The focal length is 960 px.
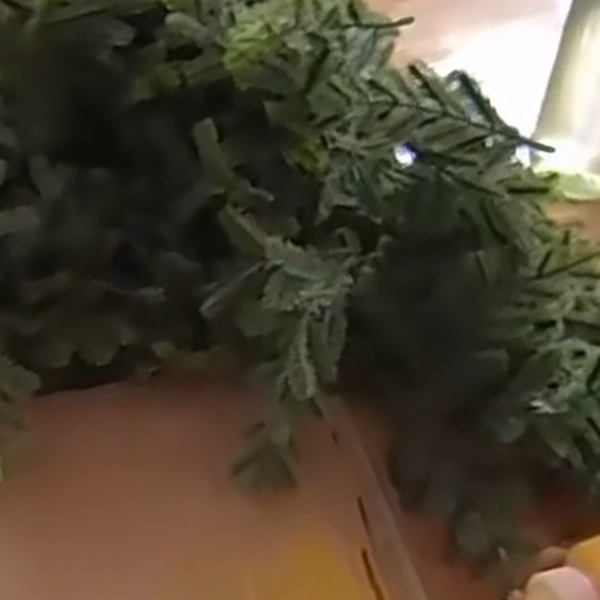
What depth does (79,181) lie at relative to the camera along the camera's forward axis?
0.473 metres

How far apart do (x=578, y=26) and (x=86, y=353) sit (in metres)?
0.351

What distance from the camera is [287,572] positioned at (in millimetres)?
424

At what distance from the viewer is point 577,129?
59.9 cm

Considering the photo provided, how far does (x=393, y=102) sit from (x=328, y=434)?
16.8 centimetres

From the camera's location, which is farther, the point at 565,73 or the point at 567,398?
the point at 565,73

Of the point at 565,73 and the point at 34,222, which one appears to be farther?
the point at 565,73

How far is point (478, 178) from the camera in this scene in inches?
18.47

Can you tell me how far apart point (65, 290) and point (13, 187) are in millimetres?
57

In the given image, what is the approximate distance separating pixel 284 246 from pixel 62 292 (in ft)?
0.366

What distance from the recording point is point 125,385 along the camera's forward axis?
1.495ft

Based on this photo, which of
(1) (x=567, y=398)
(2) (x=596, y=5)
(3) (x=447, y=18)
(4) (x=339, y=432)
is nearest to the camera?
(1) (x=567, y=398)

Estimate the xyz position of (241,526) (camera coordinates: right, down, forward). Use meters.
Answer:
(-0.027, 0.101, 0.434)

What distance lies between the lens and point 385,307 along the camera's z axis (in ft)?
1.609

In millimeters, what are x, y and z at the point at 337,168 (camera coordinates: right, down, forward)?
(21, -73, 527)

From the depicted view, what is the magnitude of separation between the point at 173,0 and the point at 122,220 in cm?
11.4

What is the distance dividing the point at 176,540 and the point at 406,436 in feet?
0.405

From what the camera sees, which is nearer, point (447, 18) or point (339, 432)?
point (339, 432)

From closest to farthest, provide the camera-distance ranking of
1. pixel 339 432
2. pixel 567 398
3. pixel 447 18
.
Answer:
pixel 567 398
pixel 339 432
pixel 447 18

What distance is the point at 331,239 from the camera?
0.527 m

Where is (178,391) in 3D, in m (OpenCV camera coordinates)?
(-0.059, 0.044, 0.461)

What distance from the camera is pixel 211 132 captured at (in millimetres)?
467

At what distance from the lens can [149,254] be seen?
48.4 cm
